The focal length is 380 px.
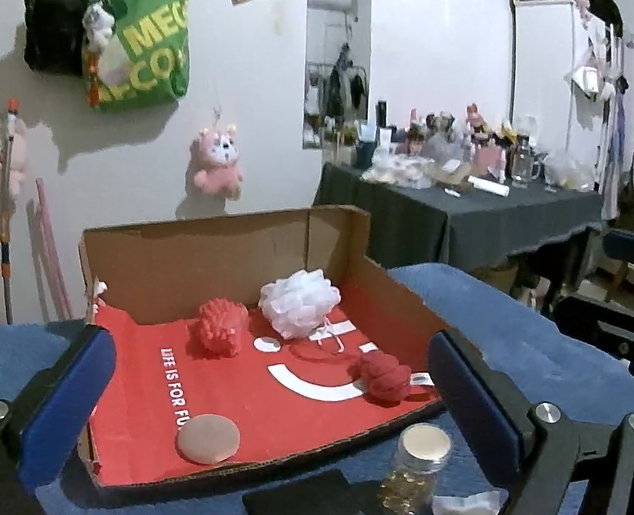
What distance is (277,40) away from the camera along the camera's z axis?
46.78 inches

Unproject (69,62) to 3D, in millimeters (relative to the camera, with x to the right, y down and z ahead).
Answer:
(-695, -548, 807)

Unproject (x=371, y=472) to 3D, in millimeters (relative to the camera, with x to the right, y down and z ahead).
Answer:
(51, 186, 289)

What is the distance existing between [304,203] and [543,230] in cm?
94.0

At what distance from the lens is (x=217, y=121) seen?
1211mm

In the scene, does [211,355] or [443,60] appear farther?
[443,60]

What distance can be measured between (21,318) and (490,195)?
1.741 meters

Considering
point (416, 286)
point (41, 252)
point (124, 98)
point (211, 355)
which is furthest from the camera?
point (41, 252)

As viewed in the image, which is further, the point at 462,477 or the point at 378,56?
the point at 378,56

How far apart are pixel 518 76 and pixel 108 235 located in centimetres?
218.9

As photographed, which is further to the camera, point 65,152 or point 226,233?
point 65,152

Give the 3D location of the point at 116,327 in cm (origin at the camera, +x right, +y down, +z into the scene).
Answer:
(-22.5, 8.5, 38.8)

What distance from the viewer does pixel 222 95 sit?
1.184 m

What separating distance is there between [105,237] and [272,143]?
3.404 ft

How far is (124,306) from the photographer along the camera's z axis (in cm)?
42.1

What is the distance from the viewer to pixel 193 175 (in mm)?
1247

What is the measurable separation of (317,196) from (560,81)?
1433 millimetres

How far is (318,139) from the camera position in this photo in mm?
1415

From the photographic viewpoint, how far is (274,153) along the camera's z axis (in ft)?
4.450

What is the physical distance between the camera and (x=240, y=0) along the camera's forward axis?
1.069 m

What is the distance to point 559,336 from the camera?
0.476m

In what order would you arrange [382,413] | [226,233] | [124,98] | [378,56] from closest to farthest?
[382,413] → [226,233] → [124,98] → [378,56]

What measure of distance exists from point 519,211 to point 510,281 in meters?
0.558
